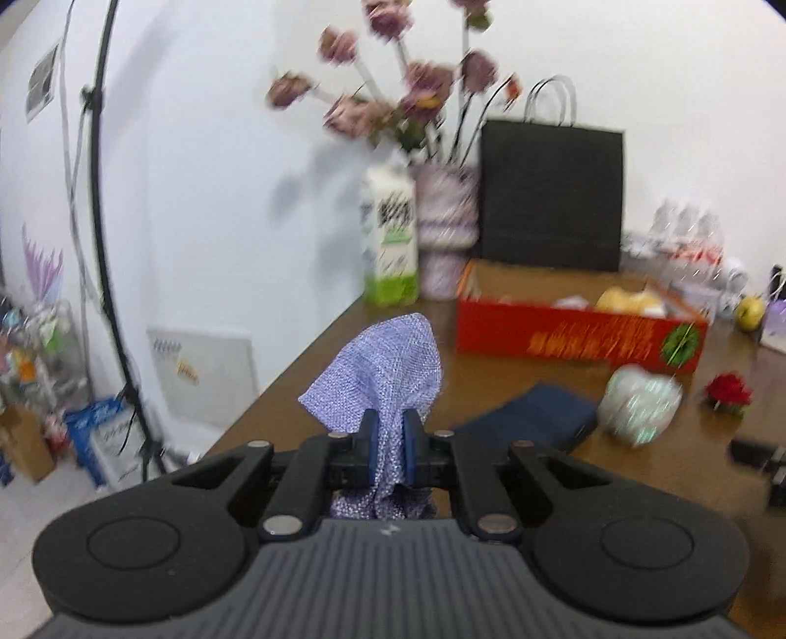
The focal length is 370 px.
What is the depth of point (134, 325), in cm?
100.9
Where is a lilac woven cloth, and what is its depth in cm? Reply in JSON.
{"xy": [388, 369], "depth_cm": 17.9}
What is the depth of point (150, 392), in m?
1.103
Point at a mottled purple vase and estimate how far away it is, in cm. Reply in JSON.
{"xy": [446, 189], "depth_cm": 57.2}
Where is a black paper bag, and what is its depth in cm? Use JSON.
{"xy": [552, 185], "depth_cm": 54.1}
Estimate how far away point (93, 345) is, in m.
1.113
